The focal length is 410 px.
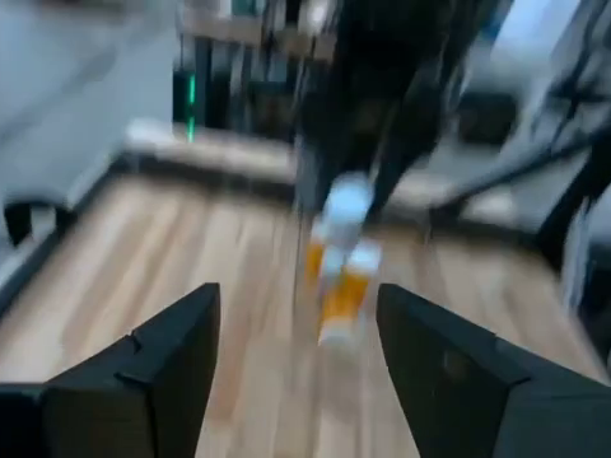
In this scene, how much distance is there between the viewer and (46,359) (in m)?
0.411

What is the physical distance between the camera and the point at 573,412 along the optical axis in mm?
52

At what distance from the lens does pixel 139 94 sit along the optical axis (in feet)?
9.897

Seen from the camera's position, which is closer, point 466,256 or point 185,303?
point 185,303

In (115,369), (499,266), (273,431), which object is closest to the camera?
(115,369)

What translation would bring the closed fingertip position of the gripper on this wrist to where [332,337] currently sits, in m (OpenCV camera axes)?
(0.031, 0.108, 0.377)

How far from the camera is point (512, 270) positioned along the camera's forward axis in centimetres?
69.0

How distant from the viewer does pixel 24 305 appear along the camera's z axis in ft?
1.484

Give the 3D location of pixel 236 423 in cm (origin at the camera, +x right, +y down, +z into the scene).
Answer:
(-7.0, 19.5, 40.5)

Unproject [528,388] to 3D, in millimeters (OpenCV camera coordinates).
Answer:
(32, 23, 61)

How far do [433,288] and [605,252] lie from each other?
35.4cm

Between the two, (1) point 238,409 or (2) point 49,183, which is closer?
(1) point 238,409

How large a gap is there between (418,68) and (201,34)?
4.971 feet

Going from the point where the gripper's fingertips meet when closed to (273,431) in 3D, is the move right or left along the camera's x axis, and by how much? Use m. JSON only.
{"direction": "left", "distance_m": 0.033}

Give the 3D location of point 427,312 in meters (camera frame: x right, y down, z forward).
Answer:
(0.026, 0.018, 0.090)

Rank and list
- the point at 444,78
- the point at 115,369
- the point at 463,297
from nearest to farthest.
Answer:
the point at 115,369, the point at 444,78, the point at 463,297

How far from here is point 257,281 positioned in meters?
0.562

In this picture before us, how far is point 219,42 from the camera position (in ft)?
5.182

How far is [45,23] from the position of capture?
12.558 feet

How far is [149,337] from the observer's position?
0.232 ft

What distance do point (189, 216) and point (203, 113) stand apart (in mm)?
1530

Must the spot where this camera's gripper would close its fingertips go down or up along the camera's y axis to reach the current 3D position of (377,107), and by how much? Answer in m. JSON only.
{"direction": "up", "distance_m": 0.107}

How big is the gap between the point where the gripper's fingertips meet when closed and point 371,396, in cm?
39.4

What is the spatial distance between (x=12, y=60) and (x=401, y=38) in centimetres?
389.5

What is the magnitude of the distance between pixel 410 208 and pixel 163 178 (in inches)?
16.83

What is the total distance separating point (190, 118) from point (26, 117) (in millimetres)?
1272
